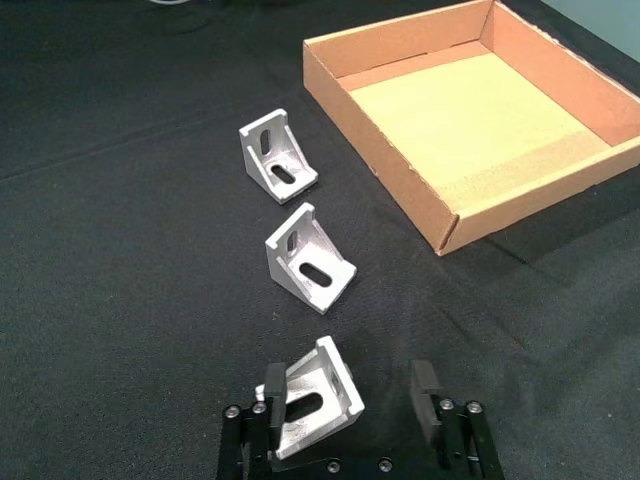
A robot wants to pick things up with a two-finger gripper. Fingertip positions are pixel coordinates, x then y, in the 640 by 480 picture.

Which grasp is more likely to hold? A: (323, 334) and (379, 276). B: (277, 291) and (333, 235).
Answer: B

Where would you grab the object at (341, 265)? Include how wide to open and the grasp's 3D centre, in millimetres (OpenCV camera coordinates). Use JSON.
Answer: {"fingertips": [[267, 312], [335, 215]], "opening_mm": 77, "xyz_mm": [-9, 11, 234]}

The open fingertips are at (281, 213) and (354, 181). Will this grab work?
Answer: No

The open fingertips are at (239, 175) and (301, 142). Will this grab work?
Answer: Yes

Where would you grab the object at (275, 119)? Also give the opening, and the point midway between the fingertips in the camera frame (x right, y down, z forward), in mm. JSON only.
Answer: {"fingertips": [[247, 187], [311, 146]], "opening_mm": 58, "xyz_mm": [-27, -52, 276]}

